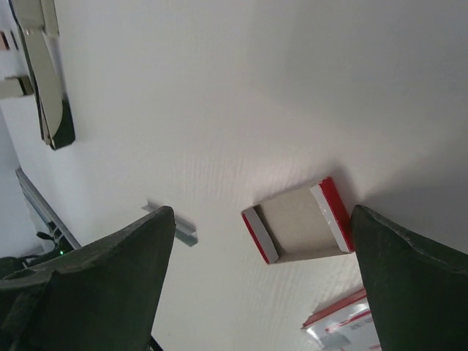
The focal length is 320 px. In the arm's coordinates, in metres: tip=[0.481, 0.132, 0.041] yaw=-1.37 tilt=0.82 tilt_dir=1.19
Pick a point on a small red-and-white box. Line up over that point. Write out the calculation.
Small red-and-white box: at (297, 223)
Where the gripper would land: (299, 188)
Gap right in the picture ≈ -0.001 m
Gap up in the picture ≈ -0.023 m
Picture right, in the arm's axes = (cos(yaw), sin(yaw)) = (cos(-1.37), sin(-1.37)) = (0.199, -0.980)
Picture up, in the arm's axes = (-sin(yaw), cos(yaw)) = (0.980, 0.199)
Move = gap right × picture right + gap up × picture up = -0.001 × (0.199, -0.980) + (-0.023) × (0.980, 0.199) = (-0.023, -0.004) m
Target = tip + move = (0.481, 0.132) + (-0.023, -0.004) = (0.458, 0.128) m
Length of the move = √((-0.023)² + (-0.004)²) = 0.023 m
Lined up before moving (within 0.02 m)? 0.023 ≥ 0.02, so no
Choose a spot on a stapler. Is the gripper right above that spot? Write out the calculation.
Stapler: at (34, 14)
Where the gripper would land: (299, 188)
Gap right in the picture ≈ -0.304 m
Gap up in the picture ≈ 0.083 m
Picture right, in the arm's axes = (cos(yaw), sin(yaw)) = (cos(-1.37), sin(-1.37)) = (0.199, -0.980)
Picture up, in the arm's axes = (-sin(yaw), cos(yaw)) = (0.980, 0.199)
Move = gap right × picture right + gap up × picture up = -0.304 × (0.199, -0.980) + 0.083 × (0.980, 0.199) = (0.021, 0.314) m
Target = tip + move = (0.481, 0.132) + (0.021, 0.314) = (0.502, 0.446) m
Length of the move = √(0.021² + 0.314²) = 0.315 m
Lined up (within 0.02 m)? 0.315 ≥ 0.02, so no
